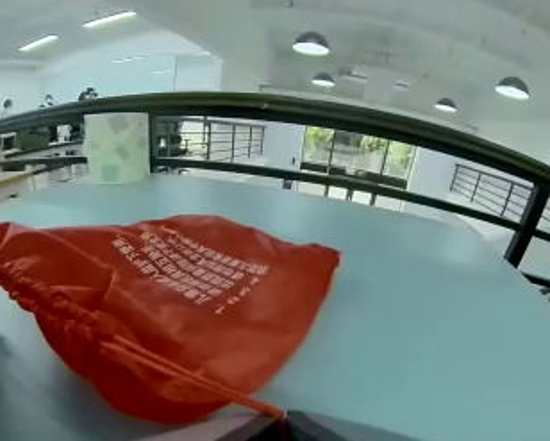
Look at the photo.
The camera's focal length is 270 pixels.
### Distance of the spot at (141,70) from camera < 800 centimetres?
yes

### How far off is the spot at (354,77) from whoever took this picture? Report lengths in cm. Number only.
575.4

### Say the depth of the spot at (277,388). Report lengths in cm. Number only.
15.2

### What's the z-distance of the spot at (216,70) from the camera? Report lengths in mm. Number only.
5048

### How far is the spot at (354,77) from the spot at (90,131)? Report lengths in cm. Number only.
631.2

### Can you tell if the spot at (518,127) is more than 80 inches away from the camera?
yes

